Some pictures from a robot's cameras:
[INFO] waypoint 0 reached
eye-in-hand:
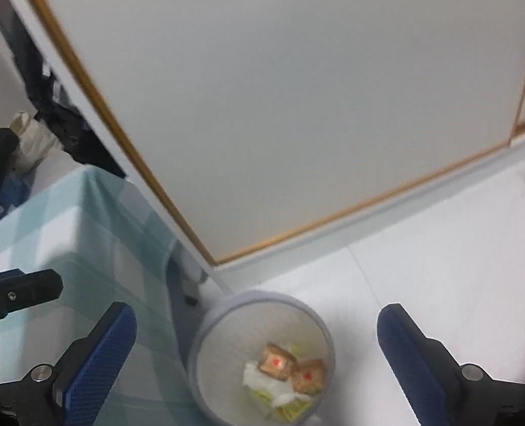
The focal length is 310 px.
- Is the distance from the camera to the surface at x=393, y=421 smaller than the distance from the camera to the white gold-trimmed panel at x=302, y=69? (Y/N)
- N
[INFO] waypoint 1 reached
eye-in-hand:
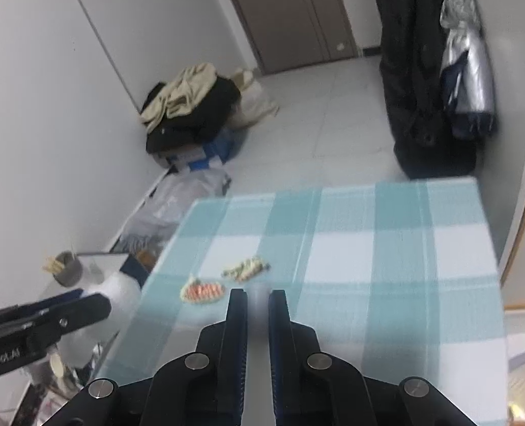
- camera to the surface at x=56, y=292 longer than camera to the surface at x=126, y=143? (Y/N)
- N
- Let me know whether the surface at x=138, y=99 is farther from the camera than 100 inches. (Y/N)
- N
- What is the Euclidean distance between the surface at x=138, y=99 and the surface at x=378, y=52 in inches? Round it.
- around 70 inches
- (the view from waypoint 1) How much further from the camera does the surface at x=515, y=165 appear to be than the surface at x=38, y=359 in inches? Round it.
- around 7 inches
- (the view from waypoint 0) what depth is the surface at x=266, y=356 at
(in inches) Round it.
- around 22 inches
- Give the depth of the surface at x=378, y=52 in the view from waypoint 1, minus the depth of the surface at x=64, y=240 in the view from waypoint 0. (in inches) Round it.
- 69 inches
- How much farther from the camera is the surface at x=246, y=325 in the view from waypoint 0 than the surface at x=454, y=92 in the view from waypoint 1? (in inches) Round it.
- 5 inches
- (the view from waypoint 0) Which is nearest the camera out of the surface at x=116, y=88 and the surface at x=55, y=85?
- the surface at x=116, y=88
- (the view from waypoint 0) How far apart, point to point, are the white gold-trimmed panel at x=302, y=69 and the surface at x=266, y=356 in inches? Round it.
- around 20 inches
